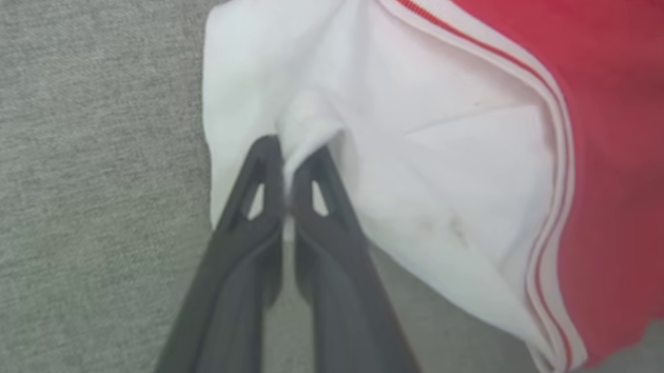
### Is the sleeve seen at (395, 118) more remote from the camera than the spot at (19, 146)?
Yes.

### What's the depth to the spot at (178, 98)? (in cm) Number only.
13.8

### Find which of the spot at (443, 366) and the spot at (47, 122) lies farther from the camera.
spot at (443, 366)

### Is the spot at (163, 76) nearer to the camera than the spot at (533, 99), or the other way round?
spot at (163, 76)

### What's the as-the-crow-flies distance from the sleeve seen at (395, 118) to the spot at (47, 122)? (in cm) Number only.
9.4

